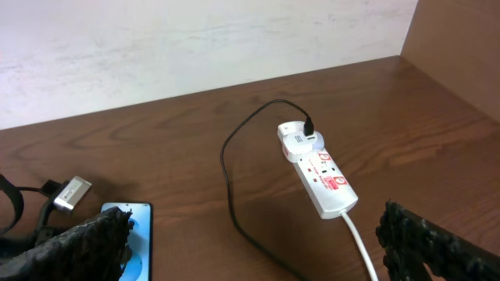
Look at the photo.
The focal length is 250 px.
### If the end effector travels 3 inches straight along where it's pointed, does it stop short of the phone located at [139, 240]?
Yes

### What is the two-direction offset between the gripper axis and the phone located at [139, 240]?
Left 16.4 centimetres and down 22.5 centimetres

